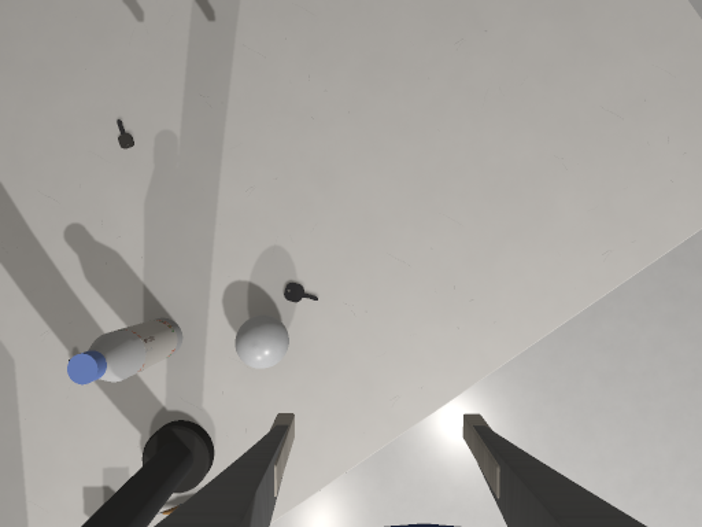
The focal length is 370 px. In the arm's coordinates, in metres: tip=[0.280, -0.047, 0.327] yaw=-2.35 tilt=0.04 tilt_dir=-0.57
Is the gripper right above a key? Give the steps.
Key: at (296, 293)
Spot straight below the gripper: (363, 310)
Offset right in the image ≈ -0.090 m
Offset up in the image ≈ 0.025 m
Image right, in the arm's axes = (cos(yaw), sin(yaw)) = (cos(-2.35), sin(-2.35)) = (-0.703, -0.711)
Image up, in the arm's axes = (-sin(yaw), cos(yaw)) = (0.711, -0.703)
Move = offset right · image right + offset up · image up = -0.090 · (-0.703, -0.711) + 0.025 · (0.711, -0.703) = (0.081, 0.046) m
Goal = tip + move = (0.280, -0.047) + (0.081, 0.046) = (0.361, -0.001) m
Length of the move = √(0.081² + 0.046²) = 0.093 m
Lined up (within 0.02 m)? 0.093 ≥ 0.02, so no
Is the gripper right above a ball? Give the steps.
Ball: at (262, 342)
Spot straight below the gripper: (363, 310)
Offset right in the image ≈ -0.120 m
Offset up in the image ≈ -0.029 m
Image right, in the arm's axes = (cos(yaw), sin(yaw)) = (cos(-2.35), sin(-2.35)) = (-0.703, -0.711)
Image up, in the arm's axes = (-sin(yaw), cos(yaw)) = (0.711, -0.703)
Move = offset right · image right + offset up · image up = -0.120 · (-0.703, -0.711) + (-0.029) · (0.711, -0.703) = (0.064, 0.106) m
Goal = tip + move = (0.280, -0.047) + (0.064, 0.106) = (0.344, 0.059) m
Length of the move = √(0.064² + 0.106²) = 0.124 m
Lined up (within 0.02 m)? 0.124 ≥ 0.02, so no
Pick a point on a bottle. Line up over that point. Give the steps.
Bottle: at (126, 352)
Spot straight below the gripper: (363, 310)
Offset right in the image ≈ -0.253 m
Offset up in the image ≈ -0.030 m
Image right, in the arm's axes = (cos(yaw), sin(yaw)) = (cos(-2.35), sin(-2.35)) = (-0.703, -0.711)
Image up, in the arm's axes = (-sin(yaw), cos(yaw)) = (0.711, -0.703)
Move = offset right · image right + offset up · image up = -0.253 · (-0.703, -0.711) + (-0.030) · (0.711, -0.703) = (0.157, 0.201) m
Goal = tip + move = (0.280, -0.047) + (0.157, 0.201) = (0.437, 0.154) m
Length of the move = √(0.157² + 0.201²) = 0.255 m
Already lined up (within 0.02 m)? 0.255 ≥ 0.02, so no
